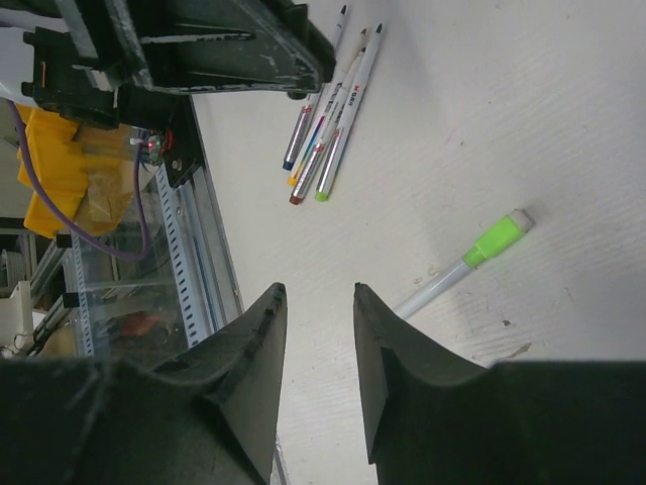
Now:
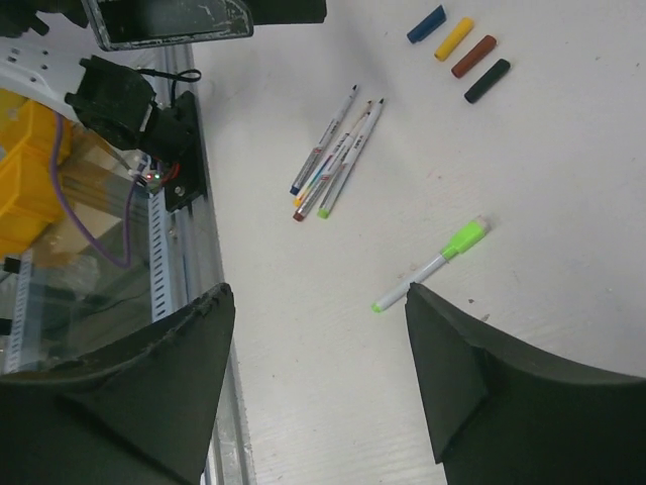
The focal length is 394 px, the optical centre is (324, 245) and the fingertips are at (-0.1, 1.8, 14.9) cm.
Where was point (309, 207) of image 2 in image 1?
[306, 187]
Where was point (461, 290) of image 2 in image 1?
[493, 307]
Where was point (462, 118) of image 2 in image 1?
[494, 45]
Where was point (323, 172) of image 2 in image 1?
[316, 140]
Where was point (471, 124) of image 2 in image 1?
[507, 54]
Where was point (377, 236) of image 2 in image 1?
[386, 227]
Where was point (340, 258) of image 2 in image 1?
[346, 252]
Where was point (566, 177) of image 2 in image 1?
out of view
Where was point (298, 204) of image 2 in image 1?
[293, 184]
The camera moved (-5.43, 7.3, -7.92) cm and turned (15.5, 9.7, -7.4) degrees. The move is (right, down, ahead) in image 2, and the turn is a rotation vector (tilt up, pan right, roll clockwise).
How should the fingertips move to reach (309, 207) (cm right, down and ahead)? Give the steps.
Same point in image 1: (306, 187)
Lens distortion: small
Without the rotation = (306, 187) rotated by (-15.5, -9.7, 7.4) degrees = (239, 288)
Parallax in y = 288 - 207 = 81 px
Pixels from centre = 288 - 245 = 43 px
Depth = (focal length × move down - pixels from centre × move ahead) / parallax = (394 × 7.3 - 43 × (-7.92)) / 81 = (2876.2 - (-340.56)) / 81 = 3216.76 / 81 = 39.7 cm
Right of the camera = (x - centre x) × depth / focal length = (309 - 324) × 39.7 / 394 = -1.5 cm
Down from the camera = (y - centre y) × depth / focal length = (207 - 245) × 39.7 / 394 = -3.8 cm
From the fingertips = (right, down, depth) - fingertips = (-1.5, -3.8, 39.7) - (-0.1, 1.8, 14.9) = (-1.4, -5.6, 24.8) cm
Between the fingers? no
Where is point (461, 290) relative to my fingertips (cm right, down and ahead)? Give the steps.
Same point in image 1: (493, 307)
Lens distortion: small
Without the rotation = (493, 307) rotated by (-15.5, -9.7, 7.4) degrees = (413, 435)
Parallax in y = 435 - 290 = 145 px
Pixels from centre = 435 - 245 = 190 px
Depth = (focal length × move down - pixels from centre × move ahead) / parallax = (394 × 7.3 - 190 × (-7.92)) / 145 = (2876.2 - (-1504.8)) / 145 = 4381 / 145 = 30.2 cm
Right of the camera = (x - centre x) × depth / focal length = (461 - 324) × 30.2 / 394 = 10.5 cm
Down from the camera = (y - centre y) × depth / focal length = (290 - 245) × 30.2 / 394 = 3.4 cm
From the fingertips = (right, down, depth) - fingertips = (10.5, 3.4, 30.2) - (-0.1, 1.8, 14.9) = (10.6, 1.6, 15.3) cm
Between the fingers? no
